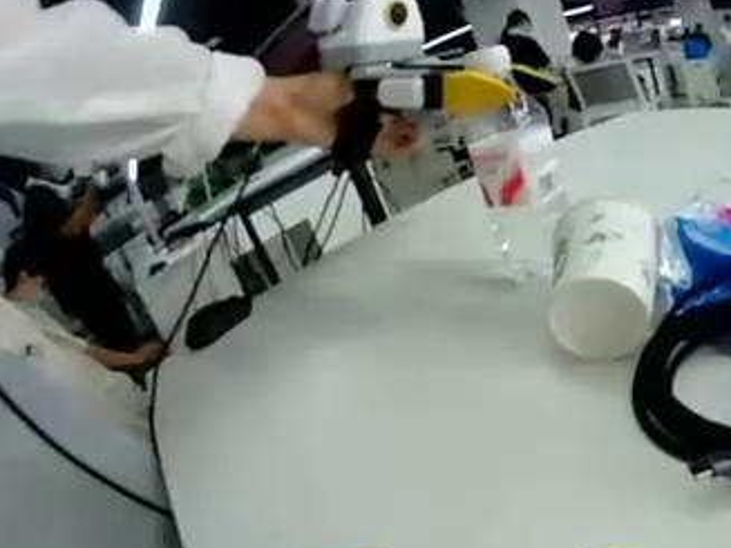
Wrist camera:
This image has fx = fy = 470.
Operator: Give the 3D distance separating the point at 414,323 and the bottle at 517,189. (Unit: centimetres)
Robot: around 12.8 centimetres
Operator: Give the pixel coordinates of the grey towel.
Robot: not found
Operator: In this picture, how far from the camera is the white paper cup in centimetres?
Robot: around 20.0 centimetres
